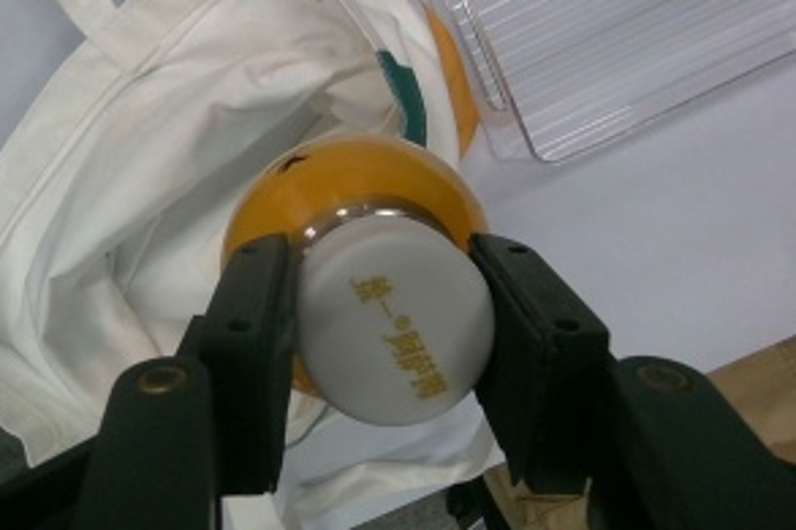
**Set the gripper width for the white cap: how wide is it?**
2.9 cm.

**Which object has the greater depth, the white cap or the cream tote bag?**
The cream tote bag.

